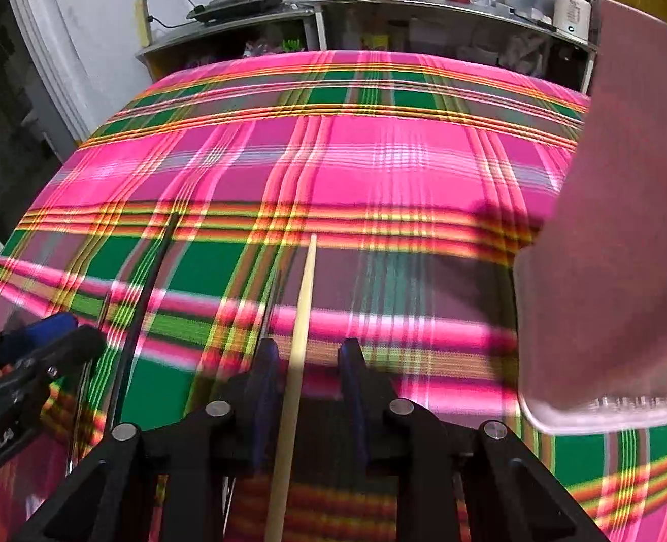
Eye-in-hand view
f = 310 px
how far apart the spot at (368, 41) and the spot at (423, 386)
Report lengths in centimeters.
Close to 140.4 cm.
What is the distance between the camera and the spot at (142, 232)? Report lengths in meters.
Estimated at 0.181 m.
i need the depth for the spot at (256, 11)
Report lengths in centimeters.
78.9 cm.
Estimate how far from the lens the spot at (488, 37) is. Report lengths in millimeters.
The depth is 948 mm.
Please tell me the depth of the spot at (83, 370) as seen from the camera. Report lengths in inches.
Around 5.0 in.
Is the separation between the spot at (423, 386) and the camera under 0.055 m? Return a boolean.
false
